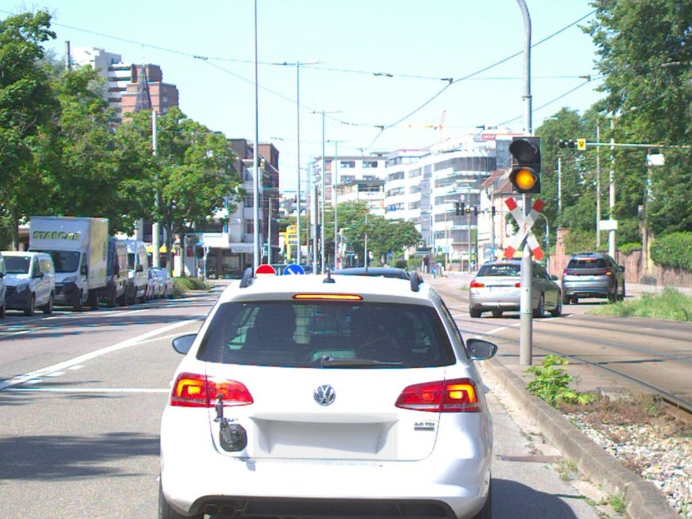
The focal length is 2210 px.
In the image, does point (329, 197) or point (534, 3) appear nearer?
point (534, 3)

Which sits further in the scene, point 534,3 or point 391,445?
point 534,3

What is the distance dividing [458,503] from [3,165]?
61.6 m

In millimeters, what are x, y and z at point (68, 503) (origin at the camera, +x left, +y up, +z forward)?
(1708, -1495, 13643)

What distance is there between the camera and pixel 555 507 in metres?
13.9

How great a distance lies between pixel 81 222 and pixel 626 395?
174ft

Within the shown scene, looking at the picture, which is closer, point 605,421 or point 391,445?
point 391,445

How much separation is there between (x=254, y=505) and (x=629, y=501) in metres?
3.98

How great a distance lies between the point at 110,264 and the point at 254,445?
214 ft

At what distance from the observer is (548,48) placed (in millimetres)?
29582

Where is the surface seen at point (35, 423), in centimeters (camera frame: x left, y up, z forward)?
(278, -146, 1981)

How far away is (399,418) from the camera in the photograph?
10.7 m

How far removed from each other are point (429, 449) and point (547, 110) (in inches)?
734

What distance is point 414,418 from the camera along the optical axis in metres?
10.7

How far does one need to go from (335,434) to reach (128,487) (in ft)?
13.5

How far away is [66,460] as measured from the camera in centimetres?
1653

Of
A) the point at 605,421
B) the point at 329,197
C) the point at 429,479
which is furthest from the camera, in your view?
the point at 329,197

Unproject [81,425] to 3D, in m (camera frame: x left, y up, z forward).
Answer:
(2.39, -1.49, 20.06)

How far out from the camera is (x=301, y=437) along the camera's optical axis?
35.3 ft

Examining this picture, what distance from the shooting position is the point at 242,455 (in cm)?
1064

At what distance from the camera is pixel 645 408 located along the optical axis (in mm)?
21650

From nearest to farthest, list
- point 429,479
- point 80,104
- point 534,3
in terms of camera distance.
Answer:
point 429,479 < point 534,3 < point 80,104

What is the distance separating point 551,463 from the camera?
17.3m
